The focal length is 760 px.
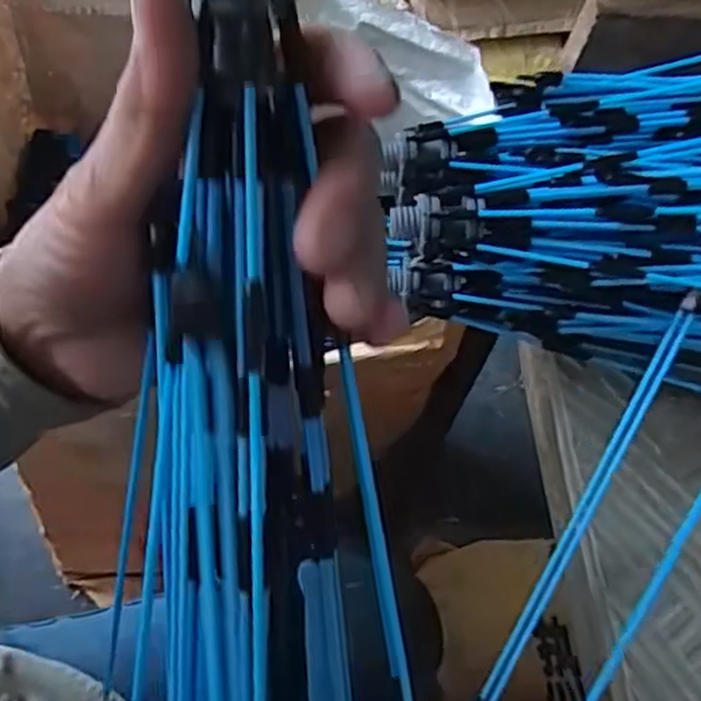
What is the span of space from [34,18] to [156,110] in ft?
1.652

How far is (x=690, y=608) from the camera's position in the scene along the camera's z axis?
0.313 metres

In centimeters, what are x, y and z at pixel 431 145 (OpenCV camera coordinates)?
(3.5, -9.1, 33.5)

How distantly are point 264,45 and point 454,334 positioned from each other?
0.338 meters

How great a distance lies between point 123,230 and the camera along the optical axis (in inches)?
7.27

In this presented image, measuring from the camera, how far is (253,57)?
0.165 metres

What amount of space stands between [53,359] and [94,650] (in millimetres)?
313

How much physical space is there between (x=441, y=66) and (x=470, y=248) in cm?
33.9

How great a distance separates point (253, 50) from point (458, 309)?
7.91 inches

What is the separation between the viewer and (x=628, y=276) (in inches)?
11.91

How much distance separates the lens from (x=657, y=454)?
1.135 feet

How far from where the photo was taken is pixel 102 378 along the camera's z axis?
0.223 m

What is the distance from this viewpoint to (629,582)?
0.316 metres

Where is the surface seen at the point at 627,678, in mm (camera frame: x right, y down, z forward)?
(103, 122, 298)

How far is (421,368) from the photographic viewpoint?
514mm

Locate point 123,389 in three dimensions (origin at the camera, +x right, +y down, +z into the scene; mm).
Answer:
(-70, 11, 229)

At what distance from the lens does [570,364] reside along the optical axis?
357 mm

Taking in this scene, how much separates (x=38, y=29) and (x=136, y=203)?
0.507 m
